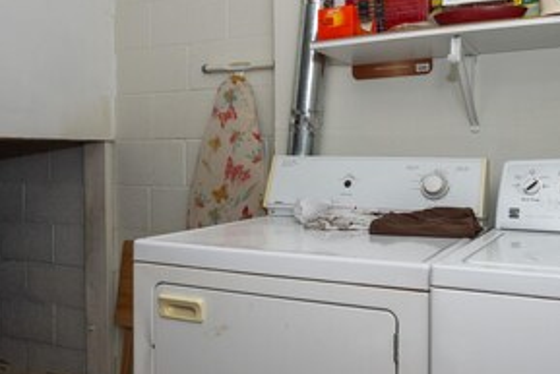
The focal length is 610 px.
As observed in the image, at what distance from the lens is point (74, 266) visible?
2.86m

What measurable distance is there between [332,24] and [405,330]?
3.47 feet

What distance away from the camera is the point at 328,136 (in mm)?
2141

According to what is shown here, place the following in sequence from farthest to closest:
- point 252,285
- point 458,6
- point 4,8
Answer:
1. point 4,8
2. point 458,6
3. point 252,285

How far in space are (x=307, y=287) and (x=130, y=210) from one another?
1706 mm

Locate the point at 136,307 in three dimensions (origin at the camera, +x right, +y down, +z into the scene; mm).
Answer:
(-325, 272, 1380)

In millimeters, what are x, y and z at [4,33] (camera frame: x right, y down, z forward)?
(-1028, -570, 2265)

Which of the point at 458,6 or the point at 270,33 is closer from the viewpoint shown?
the point at 458,6

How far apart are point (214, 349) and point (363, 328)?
0.34m

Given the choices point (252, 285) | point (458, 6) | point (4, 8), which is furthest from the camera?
point (4, 8)

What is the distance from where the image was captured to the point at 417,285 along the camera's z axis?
1097 mm

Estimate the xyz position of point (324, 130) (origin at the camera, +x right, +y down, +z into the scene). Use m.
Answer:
(0.15, -0.20, 2.15)

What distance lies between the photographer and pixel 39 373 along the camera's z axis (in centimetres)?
299

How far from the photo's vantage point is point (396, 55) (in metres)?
1.94

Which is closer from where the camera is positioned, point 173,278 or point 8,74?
point 173,278

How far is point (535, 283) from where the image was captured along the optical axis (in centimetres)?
100

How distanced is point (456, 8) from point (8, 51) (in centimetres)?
162

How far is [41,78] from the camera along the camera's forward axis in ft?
7.93

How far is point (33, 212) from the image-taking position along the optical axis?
2.98 meters

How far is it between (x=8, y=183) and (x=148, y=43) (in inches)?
41.8

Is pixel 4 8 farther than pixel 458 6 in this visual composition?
Yes

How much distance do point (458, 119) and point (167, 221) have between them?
1.30 m

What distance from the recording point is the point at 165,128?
2.63 metres
